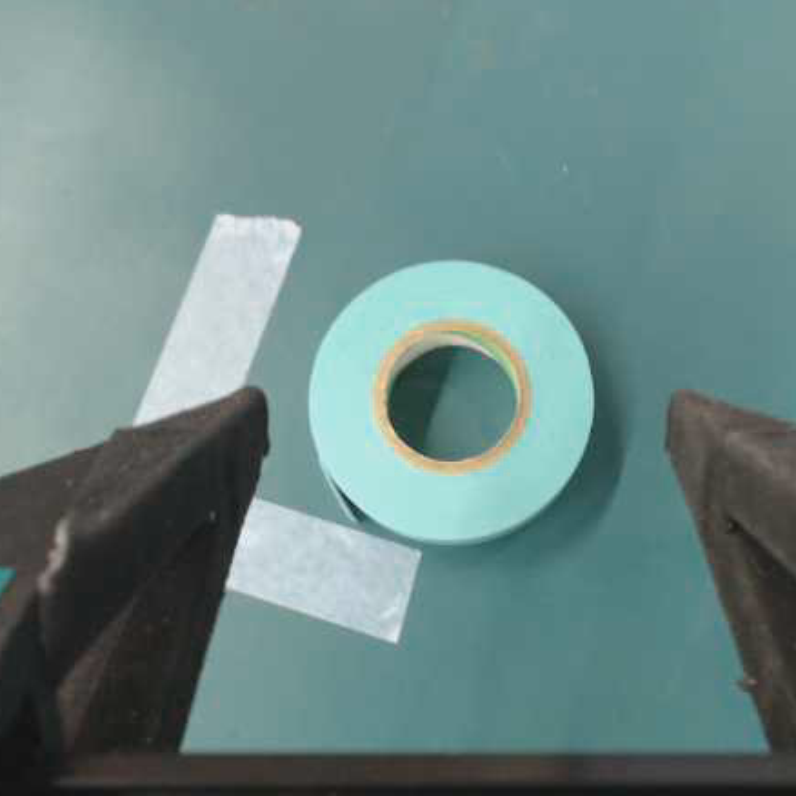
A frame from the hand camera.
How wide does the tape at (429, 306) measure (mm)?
53 millimetres

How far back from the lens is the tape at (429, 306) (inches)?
8.9 inches

